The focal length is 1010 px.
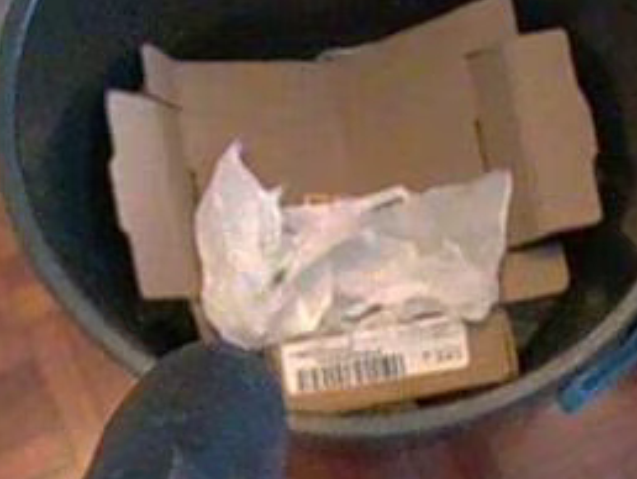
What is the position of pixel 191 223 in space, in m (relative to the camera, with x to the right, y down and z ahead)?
(-0.067, -0.007, 0.541)

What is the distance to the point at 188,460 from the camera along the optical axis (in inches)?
2.91

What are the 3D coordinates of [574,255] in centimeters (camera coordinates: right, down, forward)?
(13.6, 0.8, 52.8)

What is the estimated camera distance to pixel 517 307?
54.2cm

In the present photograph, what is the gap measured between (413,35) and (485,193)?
0.105 metres

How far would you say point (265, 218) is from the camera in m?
0.536

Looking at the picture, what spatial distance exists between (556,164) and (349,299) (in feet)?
0.425

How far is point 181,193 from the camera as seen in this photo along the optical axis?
539 millimetres

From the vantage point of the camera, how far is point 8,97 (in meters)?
0.451

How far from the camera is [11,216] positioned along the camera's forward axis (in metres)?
0.433

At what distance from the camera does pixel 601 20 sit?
48.8 cm

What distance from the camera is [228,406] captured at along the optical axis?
0.084 metres

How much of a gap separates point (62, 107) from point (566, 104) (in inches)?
9.80

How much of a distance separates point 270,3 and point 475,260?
18.1 cm

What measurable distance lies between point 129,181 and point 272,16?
13.1 centimetres

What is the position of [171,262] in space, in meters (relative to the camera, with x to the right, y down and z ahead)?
(-0.076, 0.013, 0.530)

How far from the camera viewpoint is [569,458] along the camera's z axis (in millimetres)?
651

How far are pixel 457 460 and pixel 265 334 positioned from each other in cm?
20.1
